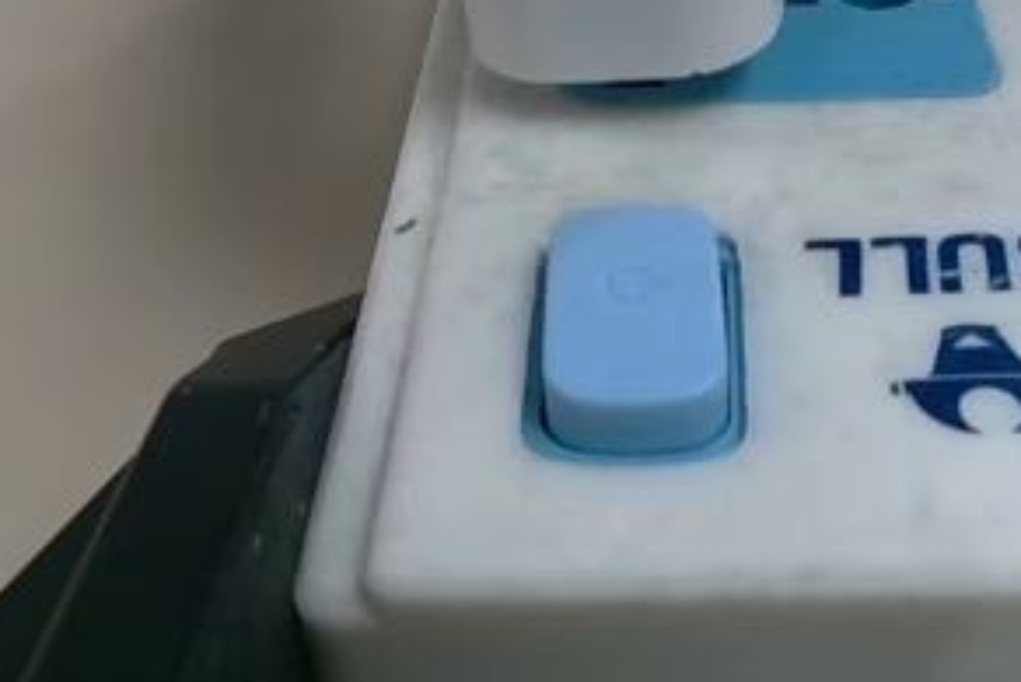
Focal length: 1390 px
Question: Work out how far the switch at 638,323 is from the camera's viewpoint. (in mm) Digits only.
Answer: 79

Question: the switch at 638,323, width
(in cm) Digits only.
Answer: 1.1

